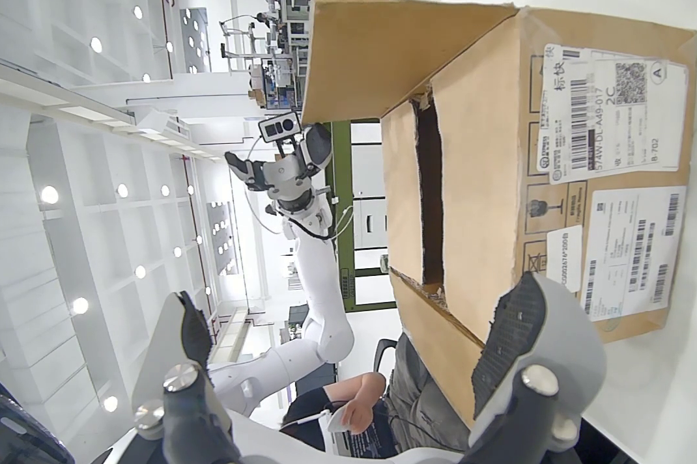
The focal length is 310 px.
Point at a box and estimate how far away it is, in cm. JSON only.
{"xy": [537, 137], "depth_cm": 18.7}
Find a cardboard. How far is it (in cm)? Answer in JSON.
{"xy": [450, 77], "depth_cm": 25.4}
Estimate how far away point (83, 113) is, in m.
4.346
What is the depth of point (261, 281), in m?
7.298
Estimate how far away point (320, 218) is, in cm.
59.2
